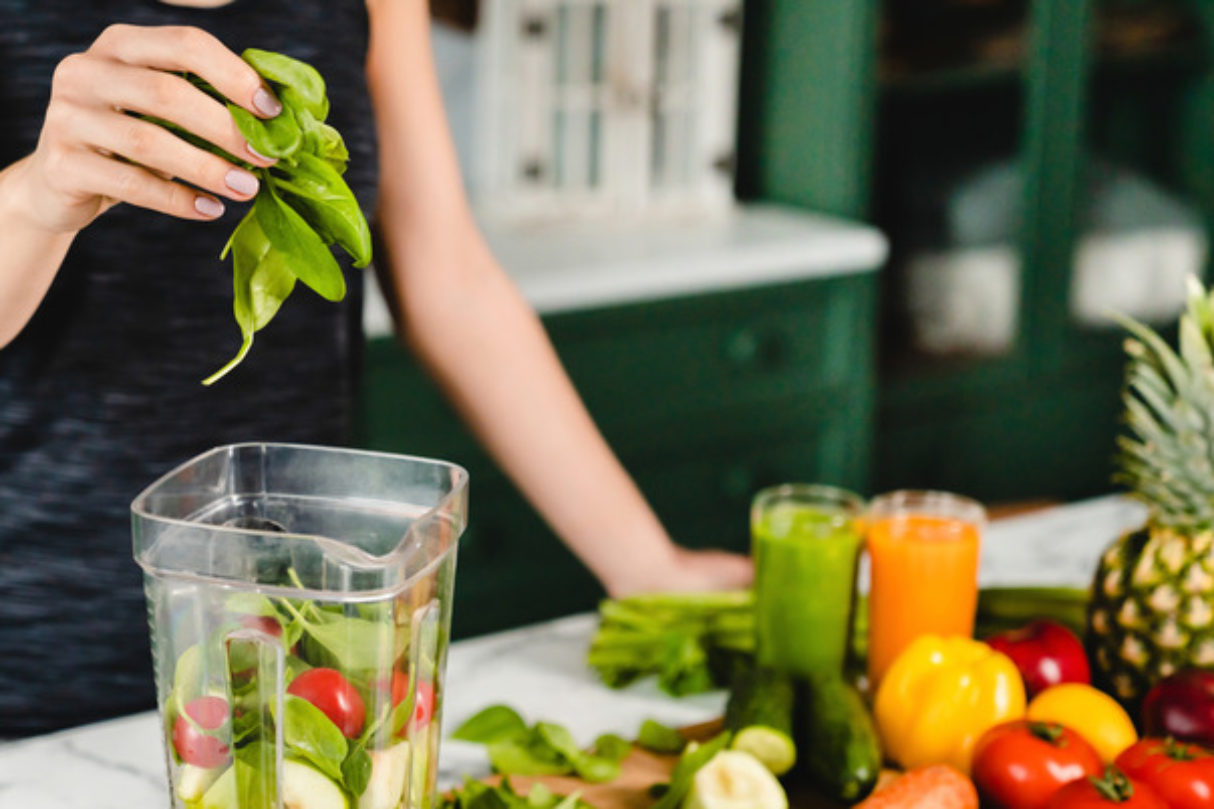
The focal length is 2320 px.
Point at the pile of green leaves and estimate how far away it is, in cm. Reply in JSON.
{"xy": [288, 198], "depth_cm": 107.1}
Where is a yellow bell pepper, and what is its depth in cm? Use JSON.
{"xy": [945, 701], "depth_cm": 133.5}
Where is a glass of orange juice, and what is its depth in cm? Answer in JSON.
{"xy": [919, 570], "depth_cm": 142.8}
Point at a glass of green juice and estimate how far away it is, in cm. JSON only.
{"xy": [804, 574], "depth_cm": 141.4}
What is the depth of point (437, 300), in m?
1.545
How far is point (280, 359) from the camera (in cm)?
147.7
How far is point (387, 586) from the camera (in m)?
1.076
